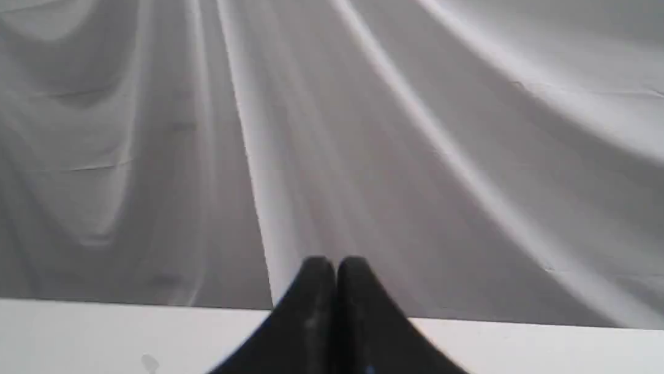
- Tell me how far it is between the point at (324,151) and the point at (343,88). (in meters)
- roughly 0.18 m
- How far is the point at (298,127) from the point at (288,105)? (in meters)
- roughly 0.06 m
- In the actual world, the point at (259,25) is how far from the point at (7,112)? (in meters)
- roughly 0.91 m
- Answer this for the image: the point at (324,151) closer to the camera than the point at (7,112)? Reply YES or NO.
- YES
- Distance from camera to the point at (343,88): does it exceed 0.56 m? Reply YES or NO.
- YES
